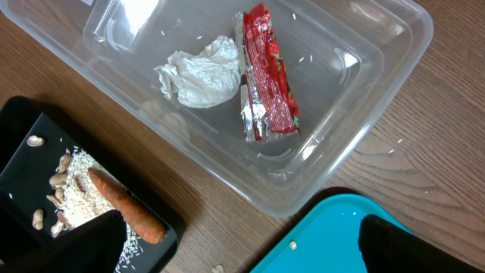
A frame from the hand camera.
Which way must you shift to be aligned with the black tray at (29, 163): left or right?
left
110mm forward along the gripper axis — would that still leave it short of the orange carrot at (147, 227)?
yes
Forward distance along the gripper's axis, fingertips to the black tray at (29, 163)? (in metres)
0.211m
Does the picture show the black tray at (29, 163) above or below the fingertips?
above
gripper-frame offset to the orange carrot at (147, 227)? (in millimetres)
left: 112mm, down: 150mm, forward: 141mm
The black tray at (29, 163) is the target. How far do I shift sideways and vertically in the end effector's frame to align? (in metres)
left: 0.292m, down: 0.106m
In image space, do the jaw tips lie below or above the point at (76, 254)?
above
